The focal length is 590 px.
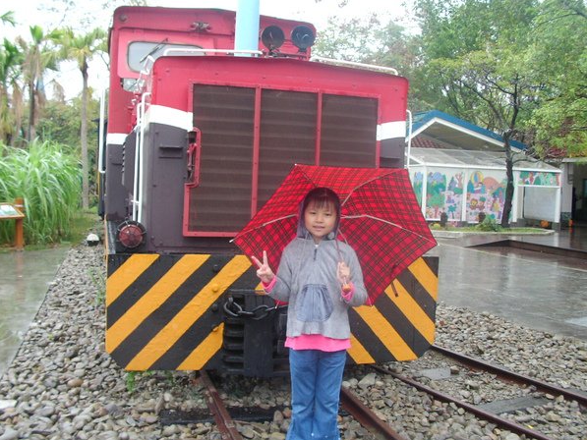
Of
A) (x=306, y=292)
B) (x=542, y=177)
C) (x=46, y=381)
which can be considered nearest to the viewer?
(x=306, y=292)

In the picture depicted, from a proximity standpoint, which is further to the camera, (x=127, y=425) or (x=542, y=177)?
(x=542, y=177)

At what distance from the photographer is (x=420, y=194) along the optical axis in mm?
19613

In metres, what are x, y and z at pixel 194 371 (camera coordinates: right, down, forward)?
(-0.75, 1.15, 4.46)

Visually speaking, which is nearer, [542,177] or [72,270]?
[72,270]

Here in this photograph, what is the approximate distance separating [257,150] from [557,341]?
159 inches

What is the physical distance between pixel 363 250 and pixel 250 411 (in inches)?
54.5

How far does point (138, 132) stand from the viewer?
183 inches

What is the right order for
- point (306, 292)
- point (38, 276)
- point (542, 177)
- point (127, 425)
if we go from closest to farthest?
point (306, 292)
point (127, 425)
point (38, 276)
point (542, 177)

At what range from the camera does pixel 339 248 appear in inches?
119

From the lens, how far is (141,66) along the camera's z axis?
241 inches

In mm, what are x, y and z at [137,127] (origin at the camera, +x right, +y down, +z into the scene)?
(-1251, -743, 4726)

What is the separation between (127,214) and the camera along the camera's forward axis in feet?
20.9

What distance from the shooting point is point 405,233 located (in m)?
3.14

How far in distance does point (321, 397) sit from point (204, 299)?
44.7 inches

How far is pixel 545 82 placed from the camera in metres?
15.6

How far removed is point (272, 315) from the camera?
3.65m

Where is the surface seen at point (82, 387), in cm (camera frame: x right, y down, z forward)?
(-153, 121, 426)

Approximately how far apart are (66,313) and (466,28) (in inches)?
980

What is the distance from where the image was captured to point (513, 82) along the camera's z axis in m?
18.7

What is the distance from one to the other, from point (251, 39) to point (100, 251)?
23.8 ft

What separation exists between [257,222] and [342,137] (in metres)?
1.42
